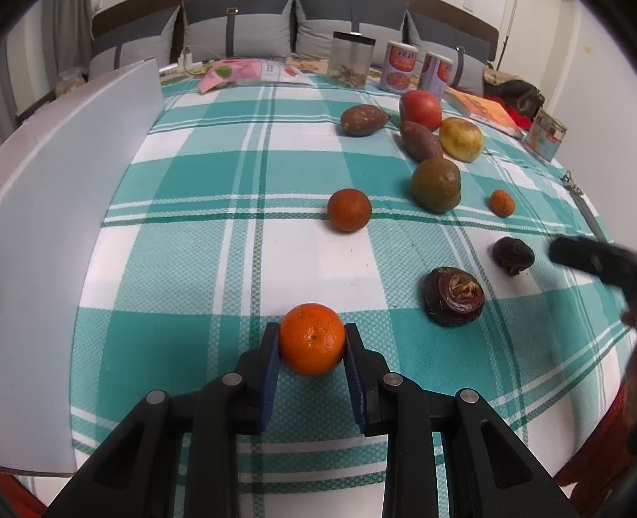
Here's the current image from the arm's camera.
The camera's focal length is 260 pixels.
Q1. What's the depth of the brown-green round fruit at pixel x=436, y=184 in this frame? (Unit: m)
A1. It's about 0.190 metres away.

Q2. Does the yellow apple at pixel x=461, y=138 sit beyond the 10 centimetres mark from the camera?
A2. Yep.

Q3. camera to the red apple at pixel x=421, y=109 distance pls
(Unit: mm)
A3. That's 280 millimetres.

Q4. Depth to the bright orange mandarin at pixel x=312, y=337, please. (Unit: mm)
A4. Looks like 106 millimetres.

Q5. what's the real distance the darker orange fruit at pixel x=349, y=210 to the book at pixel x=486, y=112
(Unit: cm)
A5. Straight line: 58.9 centimetres.

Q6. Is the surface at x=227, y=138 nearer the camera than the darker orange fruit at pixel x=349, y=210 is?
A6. Nope.

